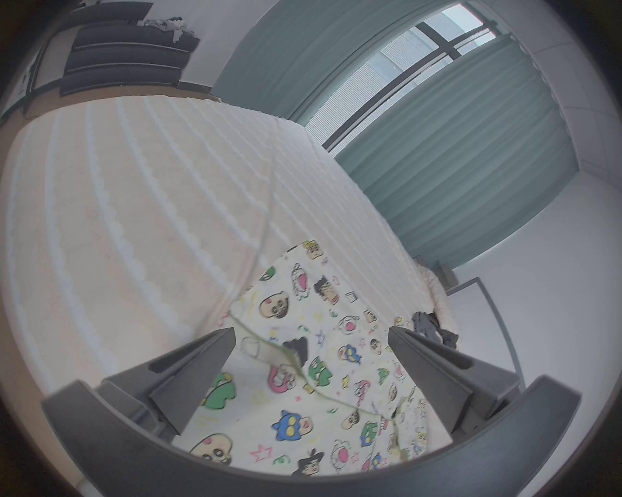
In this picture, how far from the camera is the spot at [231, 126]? 408 mm
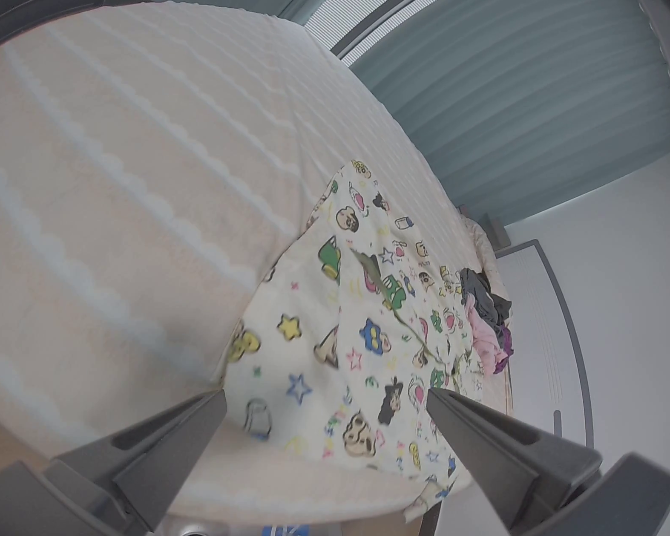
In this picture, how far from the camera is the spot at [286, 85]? 354 mm
